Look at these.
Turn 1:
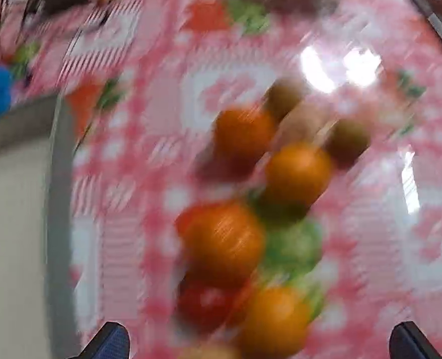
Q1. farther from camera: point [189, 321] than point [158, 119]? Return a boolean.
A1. false

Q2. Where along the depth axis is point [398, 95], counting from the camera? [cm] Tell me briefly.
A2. 21.8 centimetres, roughly.

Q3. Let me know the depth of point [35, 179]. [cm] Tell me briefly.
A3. That's 19.3 centimetres.

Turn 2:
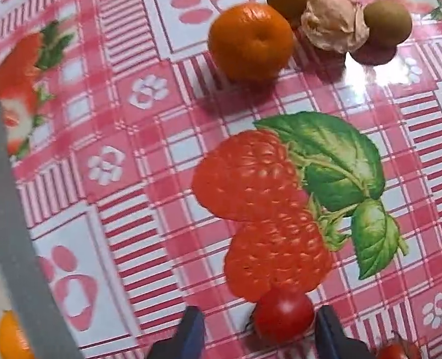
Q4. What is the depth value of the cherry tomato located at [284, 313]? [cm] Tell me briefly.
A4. Estimated at 10.8 centimetres.

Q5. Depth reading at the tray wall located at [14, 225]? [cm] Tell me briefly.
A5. Roughly 13.1 centimetres from the viewpoint.

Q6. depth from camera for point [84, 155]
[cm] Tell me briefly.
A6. I'd say 14.4 centimetres.

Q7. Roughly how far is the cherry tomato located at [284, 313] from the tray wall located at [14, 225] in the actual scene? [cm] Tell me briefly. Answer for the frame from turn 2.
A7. 13.5 centimetres or so.

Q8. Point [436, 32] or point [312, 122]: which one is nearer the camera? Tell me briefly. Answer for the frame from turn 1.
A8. Point [312, 122] is closest.

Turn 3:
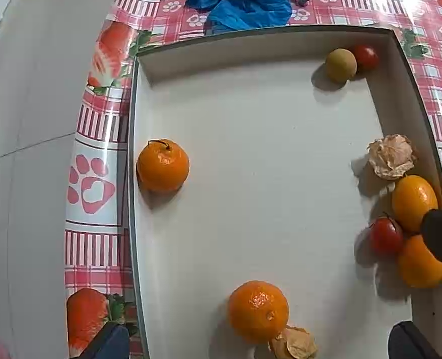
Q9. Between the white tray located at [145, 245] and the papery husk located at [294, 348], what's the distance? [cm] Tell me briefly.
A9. 12.4 centimetres or so.

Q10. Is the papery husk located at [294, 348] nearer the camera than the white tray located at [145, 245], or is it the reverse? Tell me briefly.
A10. The papery husk is closer to the camera.

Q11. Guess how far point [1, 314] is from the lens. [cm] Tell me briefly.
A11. The depth is 85.6 centimetres.

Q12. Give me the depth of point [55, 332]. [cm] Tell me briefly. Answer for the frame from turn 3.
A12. I'd say 80.9 centimetres.

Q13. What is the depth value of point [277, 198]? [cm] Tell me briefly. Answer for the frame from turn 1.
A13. 16.8 centimetres, roughly.

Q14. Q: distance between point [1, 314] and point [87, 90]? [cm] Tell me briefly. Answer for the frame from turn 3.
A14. Just about 108.3 centimetres.

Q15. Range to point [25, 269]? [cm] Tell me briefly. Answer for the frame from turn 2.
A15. Looks like 12.3 centimetres.

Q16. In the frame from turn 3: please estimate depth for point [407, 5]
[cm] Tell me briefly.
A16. 25.1 centimetres or so.

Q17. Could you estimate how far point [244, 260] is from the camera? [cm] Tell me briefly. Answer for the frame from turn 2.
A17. Maybe 12.9 centimetres.

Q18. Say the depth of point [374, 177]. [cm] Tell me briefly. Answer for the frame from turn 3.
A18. Roughly 20.6 centimetres from the viewpoint.

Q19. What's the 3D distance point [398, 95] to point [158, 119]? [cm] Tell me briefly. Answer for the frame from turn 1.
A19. About 18.5 centimetres apart.

